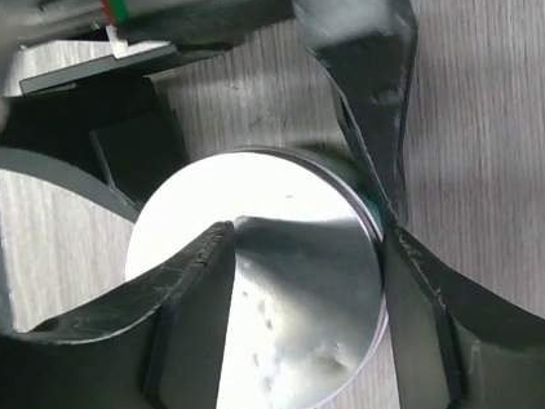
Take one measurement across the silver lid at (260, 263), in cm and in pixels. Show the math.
Actual size ≈ 7.9 cm
Edges: (192, 164), (344, 384)
Apparent size = √((344 - 192)² + (384 - 164)²) = 267 px
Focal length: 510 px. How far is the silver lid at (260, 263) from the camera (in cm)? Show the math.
Distance = focal length × actual size / apparent size = 510 × 7.9 / 267 = 15.1 cm
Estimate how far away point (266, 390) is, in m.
0.153
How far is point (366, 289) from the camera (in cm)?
14.3
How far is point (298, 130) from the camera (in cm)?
21.0
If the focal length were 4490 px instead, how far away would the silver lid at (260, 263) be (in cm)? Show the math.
Distance = focal length × actual size / apparent size = 4490 × 7.9 / 267 = 132.9 cm
